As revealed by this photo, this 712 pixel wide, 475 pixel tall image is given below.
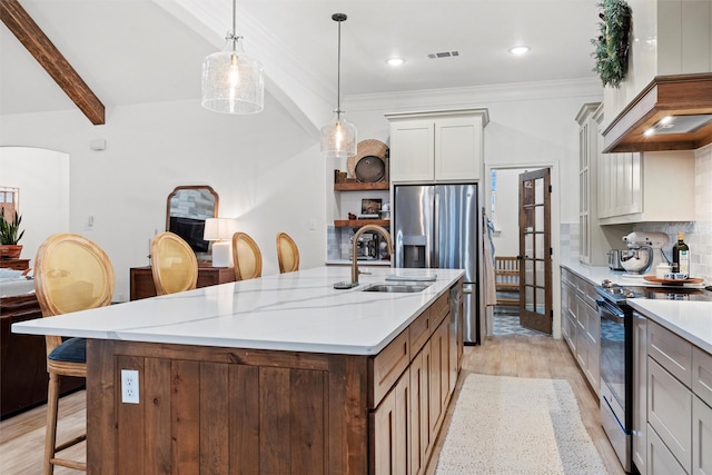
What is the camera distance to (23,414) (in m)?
3.22

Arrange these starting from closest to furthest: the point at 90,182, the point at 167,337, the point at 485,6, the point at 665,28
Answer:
the point at 167,337
the point at 665,28
the point at 485,6
the point at 90,182

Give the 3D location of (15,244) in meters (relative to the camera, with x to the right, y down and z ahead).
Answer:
(-4.66, 0.09, 6.87)

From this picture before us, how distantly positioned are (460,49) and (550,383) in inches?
118

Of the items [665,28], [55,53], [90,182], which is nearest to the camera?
[665,28]

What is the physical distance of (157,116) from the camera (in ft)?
20.4

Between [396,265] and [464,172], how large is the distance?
47.7 inches

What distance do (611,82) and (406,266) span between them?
282cm

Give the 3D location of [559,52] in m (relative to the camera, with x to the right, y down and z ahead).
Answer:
(1.87, -1.70, 4.63)

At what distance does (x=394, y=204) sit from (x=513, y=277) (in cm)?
322

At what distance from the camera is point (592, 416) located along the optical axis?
325cm

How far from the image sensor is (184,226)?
6121 mm

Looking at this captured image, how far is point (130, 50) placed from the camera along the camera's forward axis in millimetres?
5203

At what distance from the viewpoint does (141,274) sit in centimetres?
558

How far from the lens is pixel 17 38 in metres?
5.20

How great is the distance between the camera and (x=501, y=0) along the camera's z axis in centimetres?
366

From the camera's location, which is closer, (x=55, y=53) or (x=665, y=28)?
(x=665, y=28)

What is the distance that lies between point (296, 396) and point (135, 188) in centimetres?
564

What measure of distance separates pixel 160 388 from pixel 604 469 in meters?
2.19

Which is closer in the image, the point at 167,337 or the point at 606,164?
the point at 167,337

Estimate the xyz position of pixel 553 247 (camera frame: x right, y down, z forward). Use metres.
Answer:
(2.20, 0.11, 5.60)

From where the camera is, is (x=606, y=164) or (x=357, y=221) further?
(x=357, y=221)

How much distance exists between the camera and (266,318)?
1.74m
